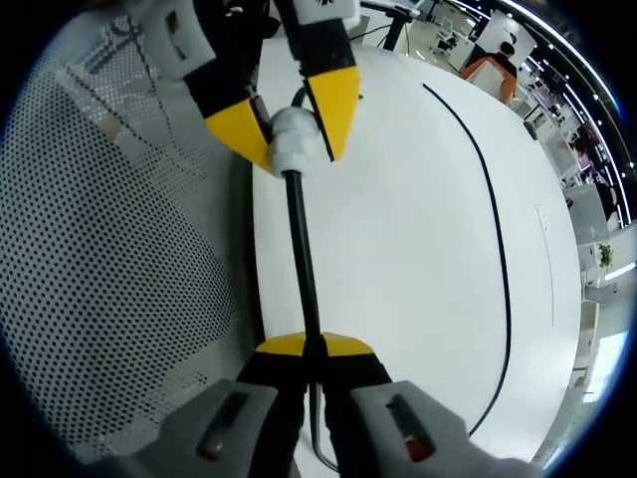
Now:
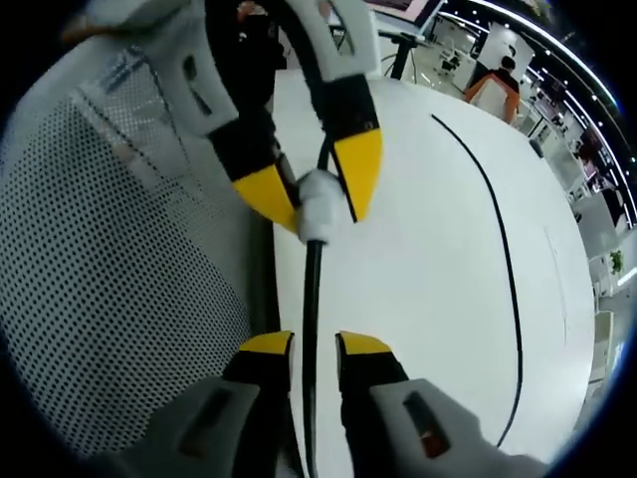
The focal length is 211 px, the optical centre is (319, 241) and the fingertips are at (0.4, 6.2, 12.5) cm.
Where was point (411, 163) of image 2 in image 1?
[400, 128]
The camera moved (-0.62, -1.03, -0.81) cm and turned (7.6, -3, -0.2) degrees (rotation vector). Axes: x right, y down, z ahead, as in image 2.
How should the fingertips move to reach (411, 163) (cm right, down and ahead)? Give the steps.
In image 1: (400, 128)
Lens distortion: too large to triangulate
Estimated depth ≈ 25.8 cm
Right of the camera ≈ 12.8 cm
Down from the camera ≈ -10.8 cm
Offset = (right, down, depth) - fingertips = (12.8, -10.8, 25.8) - (0.4, 6.2, 12.5) = (12.4, -17.0, 13.3) cm
Between the fingers? no
